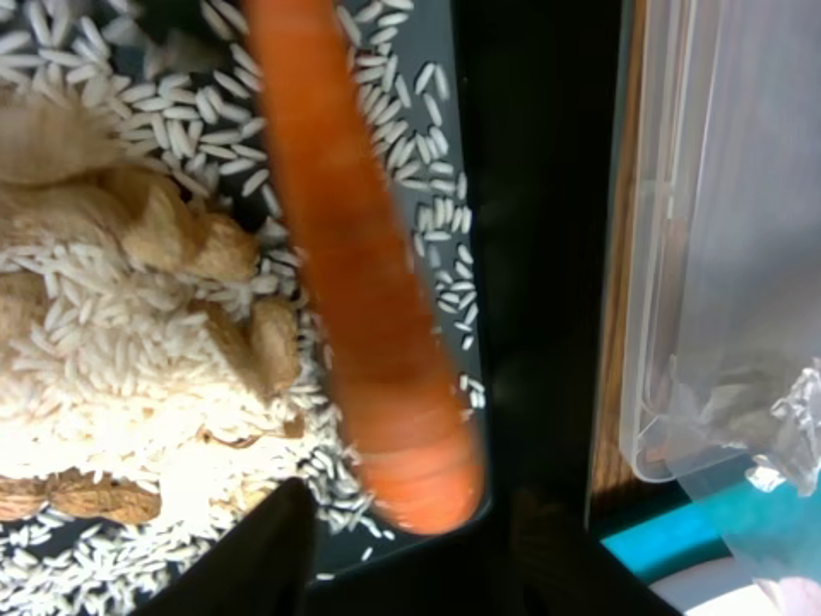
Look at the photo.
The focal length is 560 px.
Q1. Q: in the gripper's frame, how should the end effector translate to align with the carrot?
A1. Left by 0.020m, then up by 0.063m

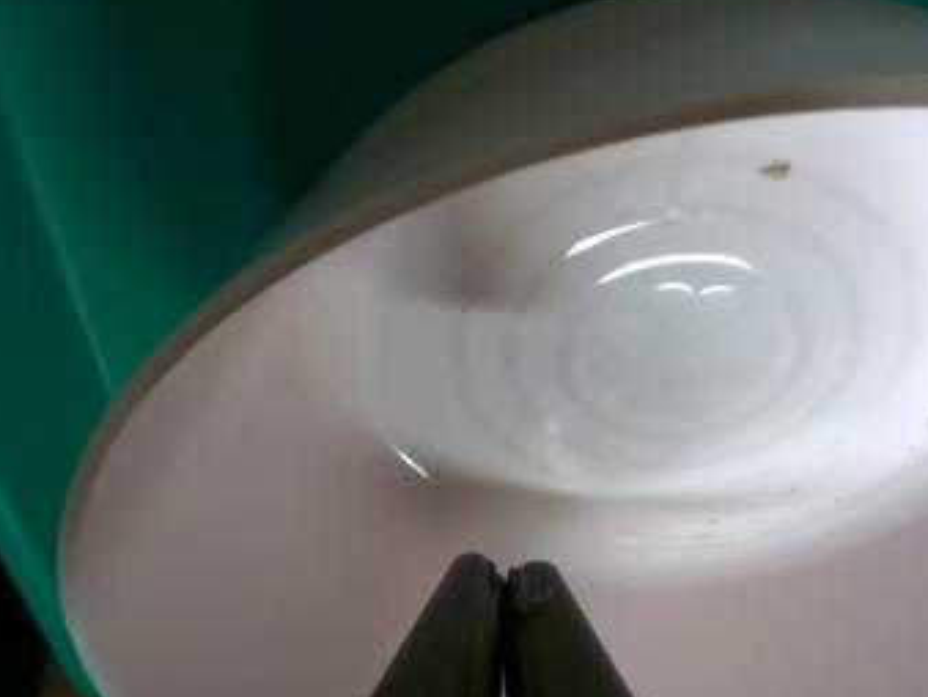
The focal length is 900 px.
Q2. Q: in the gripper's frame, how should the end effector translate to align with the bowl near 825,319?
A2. Right by 0.041m, then up by 0.018m

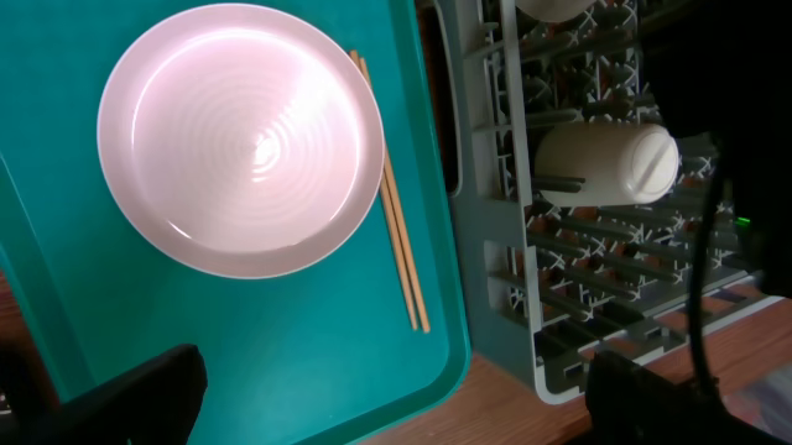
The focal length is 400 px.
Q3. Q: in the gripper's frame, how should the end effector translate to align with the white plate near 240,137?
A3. Left by 0.112m, then up by 0.001m

